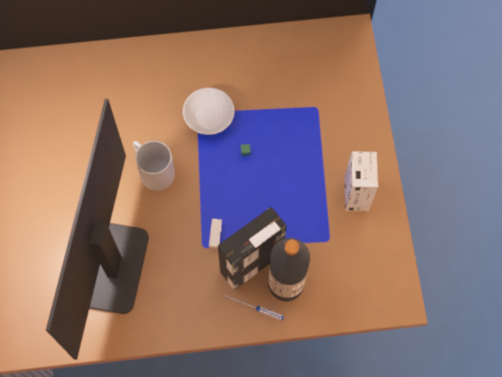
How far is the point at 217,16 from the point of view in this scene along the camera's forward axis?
96.18 inches

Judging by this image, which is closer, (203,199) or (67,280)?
(67,280)

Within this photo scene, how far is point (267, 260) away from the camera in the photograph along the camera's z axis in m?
2.223

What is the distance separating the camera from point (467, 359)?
9.962 ft

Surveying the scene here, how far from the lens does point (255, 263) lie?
2.164 m

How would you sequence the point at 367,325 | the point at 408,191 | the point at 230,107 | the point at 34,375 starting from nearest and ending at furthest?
the point at 367,325 → the point at 230,107 → the point at 34,375 → the point at 408,191

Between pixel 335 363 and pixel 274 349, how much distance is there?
0.207m

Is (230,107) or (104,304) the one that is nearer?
(104,304)

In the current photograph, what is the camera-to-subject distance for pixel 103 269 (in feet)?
7.151

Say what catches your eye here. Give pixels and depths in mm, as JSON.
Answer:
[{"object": "box", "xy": [361, 181], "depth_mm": 2163}, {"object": "monitor", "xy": [97, 246], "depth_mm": 2000}]

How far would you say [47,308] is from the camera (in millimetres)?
2227

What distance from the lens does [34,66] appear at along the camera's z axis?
8.071ft

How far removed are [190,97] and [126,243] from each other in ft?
1.359

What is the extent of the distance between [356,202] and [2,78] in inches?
39.11

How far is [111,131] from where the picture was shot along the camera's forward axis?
2041mm

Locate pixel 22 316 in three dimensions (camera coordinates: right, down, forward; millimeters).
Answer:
(-552, 308, 2219)

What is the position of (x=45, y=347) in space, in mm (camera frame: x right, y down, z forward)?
(-489, 379, 2193)

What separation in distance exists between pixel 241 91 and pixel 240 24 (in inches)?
7.76
